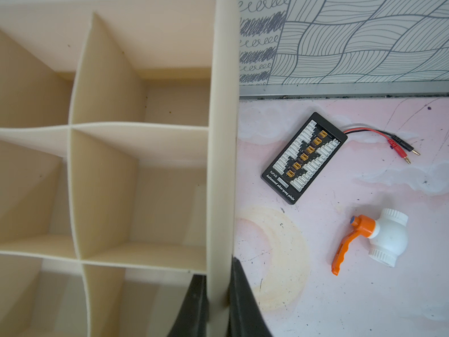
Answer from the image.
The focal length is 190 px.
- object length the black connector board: 14.2 cm
